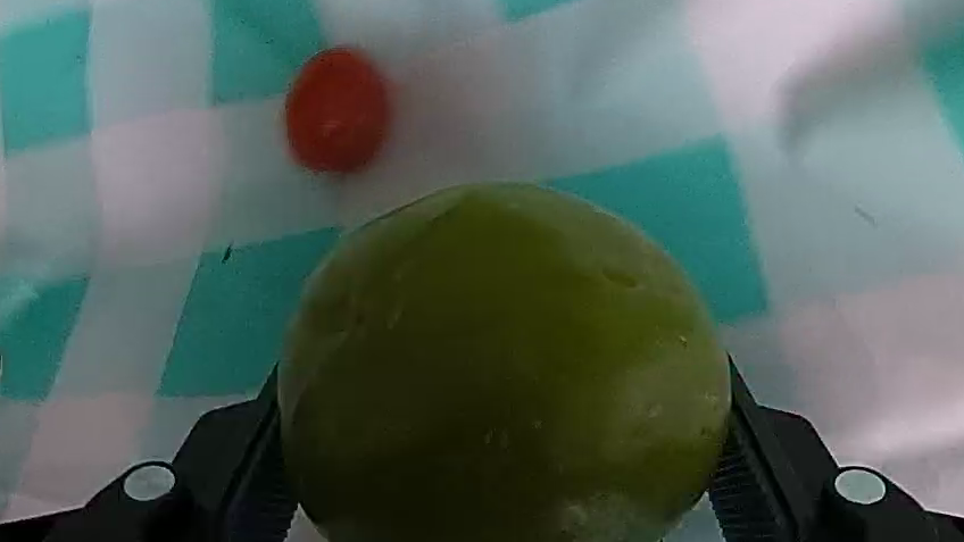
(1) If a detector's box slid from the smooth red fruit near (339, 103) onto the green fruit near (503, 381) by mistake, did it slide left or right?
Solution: right
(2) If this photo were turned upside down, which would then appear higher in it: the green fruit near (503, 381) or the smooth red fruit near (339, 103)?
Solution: the green fruit
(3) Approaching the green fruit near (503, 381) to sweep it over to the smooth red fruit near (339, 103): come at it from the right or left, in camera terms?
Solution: right
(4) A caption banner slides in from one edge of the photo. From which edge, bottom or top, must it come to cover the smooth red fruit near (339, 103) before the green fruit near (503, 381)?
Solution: top
